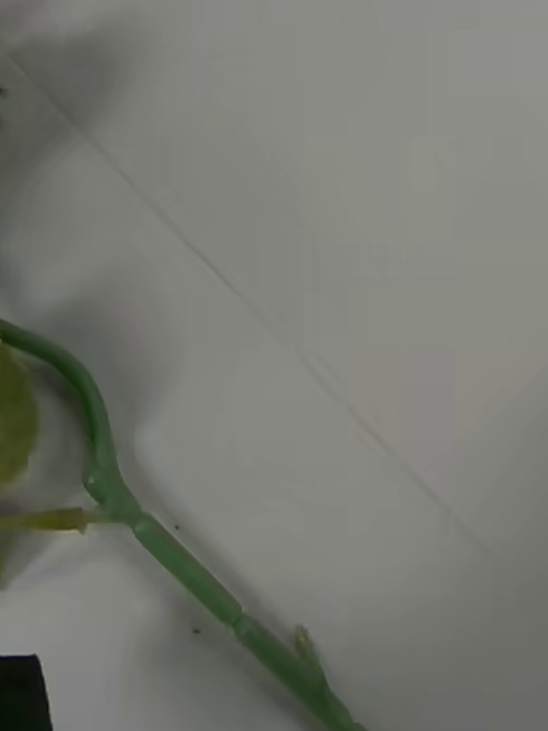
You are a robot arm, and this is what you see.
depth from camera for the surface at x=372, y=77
The surface at x=372, y=77 appears at a camera distance of 148 mm.

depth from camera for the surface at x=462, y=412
The surface at x=462, y=412 appears at a camera distance of 146 mm.

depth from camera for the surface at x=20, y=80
The surface at x=20, y=80 appears at a camera distance of 144 mm.

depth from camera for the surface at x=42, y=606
The surface at x=42, y=606 appears at a camera distance of 141 mm.

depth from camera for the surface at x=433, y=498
The surface at x=433, y=498 appears at a camera distance of 145 mm.

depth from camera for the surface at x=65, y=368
The surface at x=65, y=368 appears at a camera distance of 140 mm.

